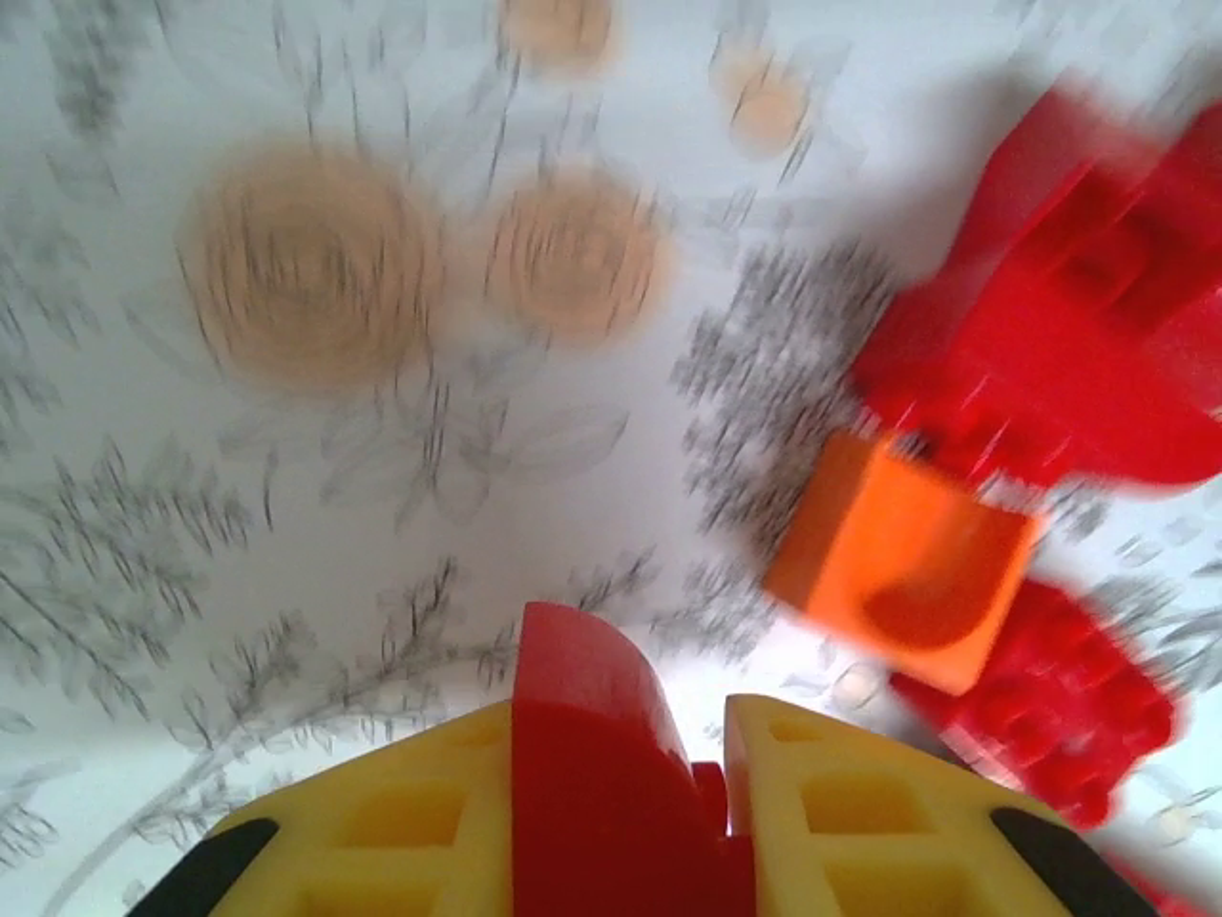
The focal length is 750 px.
Q1. Based on the image, is the orange lego near (x=892, y=558) less than 0.6 inches across? Return JSON.
A1. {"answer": false}

Q2. Tell me whether the floral table cover near (x=260, y=583) is left or right of the red lego near (x=1058, y=352) in the image. Return JSON.
A2. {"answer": "left"}

Q3. Determine if the floral table cover near (x=260, y=583) sits right or left of the orange lego near (x=892, y=558) in the picture. Return JSON.
A3. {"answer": "left"}

Q4. Ignoring horizontal offset, is the red lego near (x=1058, y=352) down or up from the floral table cover near (x=260, y=583) in the frame? Return JSON.
A4. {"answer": "up"}

Q5. Given the orange lego near (x=892, y=558), is the red lego near (x=1058, y=352) down or up from it in the picture? Return JSON.
A5. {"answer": "up"}

